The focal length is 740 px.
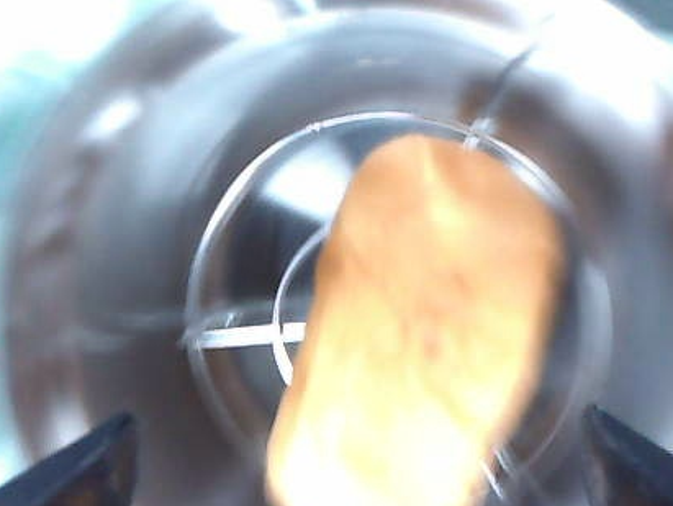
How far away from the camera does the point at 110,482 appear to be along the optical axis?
0.363 ft

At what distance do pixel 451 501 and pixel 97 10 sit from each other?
152mm

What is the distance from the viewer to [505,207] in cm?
15.9

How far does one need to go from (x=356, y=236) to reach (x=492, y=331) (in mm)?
36

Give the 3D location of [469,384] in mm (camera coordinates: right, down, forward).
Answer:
(28, 28, 156)

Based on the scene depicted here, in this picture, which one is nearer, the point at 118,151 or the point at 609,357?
the point at 118,151

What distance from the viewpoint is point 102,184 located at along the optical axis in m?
0.191

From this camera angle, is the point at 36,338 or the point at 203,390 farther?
the point at 203,390

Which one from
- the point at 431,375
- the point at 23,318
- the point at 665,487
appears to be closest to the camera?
the point at 665,487

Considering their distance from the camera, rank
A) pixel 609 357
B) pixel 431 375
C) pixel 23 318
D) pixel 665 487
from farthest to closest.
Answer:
pixel 609 357 > pixel 23 318 > pixel 431 375 > pixel 665 487

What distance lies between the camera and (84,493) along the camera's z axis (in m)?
0.103

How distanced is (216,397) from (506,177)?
0.115 metres

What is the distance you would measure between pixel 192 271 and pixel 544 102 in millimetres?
112

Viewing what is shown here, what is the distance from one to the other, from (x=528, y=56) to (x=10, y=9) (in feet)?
0.449

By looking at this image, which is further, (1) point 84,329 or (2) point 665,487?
(1) point 84,329

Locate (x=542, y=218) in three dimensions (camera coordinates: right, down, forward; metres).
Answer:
(0.045, -0.008, 0.160)

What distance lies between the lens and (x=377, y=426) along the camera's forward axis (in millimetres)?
160

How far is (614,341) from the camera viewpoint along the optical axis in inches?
8.64

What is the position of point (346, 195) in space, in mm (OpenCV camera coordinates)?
(2, -13, 164)

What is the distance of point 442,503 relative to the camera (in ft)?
0.541

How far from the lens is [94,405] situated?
0.606 ft

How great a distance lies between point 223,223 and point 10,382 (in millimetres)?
76

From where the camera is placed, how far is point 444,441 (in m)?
0.160
